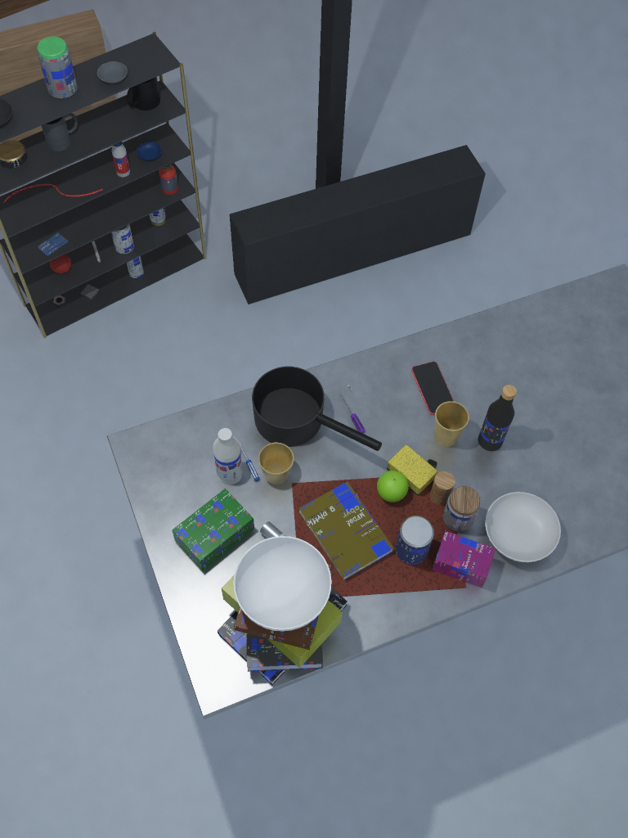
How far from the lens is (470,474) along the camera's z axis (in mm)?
2259

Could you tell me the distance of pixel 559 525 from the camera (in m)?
2.151

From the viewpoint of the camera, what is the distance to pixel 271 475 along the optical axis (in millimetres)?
2174

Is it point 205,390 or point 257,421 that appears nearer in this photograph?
point 257,421

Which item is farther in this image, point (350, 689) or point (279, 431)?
point (350, 689)

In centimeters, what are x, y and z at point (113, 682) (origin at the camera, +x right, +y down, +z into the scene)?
(-58.2, 76.2, 277.5)

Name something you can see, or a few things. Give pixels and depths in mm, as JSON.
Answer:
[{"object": "screwdriver", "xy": [250, 466], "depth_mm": 2240}, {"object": "box", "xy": [213, 529], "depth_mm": 2110}]

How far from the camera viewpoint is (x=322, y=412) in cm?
226.6

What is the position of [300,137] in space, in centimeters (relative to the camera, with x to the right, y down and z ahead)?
(-5.4, -113.5, 385.6)

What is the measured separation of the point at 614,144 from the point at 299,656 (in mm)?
2818

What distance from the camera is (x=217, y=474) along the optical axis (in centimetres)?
221.3

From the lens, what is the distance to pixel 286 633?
1893 mm

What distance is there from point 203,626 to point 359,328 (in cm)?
159.4

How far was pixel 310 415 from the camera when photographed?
2.323 m

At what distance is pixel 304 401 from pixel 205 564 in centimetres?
48.2

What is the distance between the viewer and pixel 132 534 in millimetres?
3000

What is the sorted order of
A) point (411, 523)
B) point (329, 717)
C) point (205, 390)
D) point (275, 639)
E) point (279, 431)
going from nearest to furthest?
point (275, 639) → point (411, 523) → point (279, 431) → point (329, 717) → point (205, 390)

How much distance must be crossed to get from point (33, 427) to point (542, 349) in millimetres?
1699
